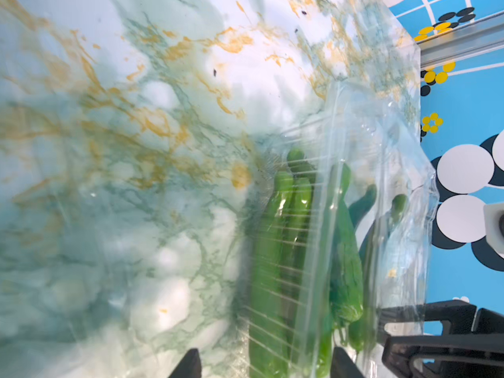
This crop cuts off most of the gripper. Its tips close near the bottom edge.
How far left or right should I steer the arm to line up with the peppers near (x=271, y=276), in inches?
Right: 0.3 in.
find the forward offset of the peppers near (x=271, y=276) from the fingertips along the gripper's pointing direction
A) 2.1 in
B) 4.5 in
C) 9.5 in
A
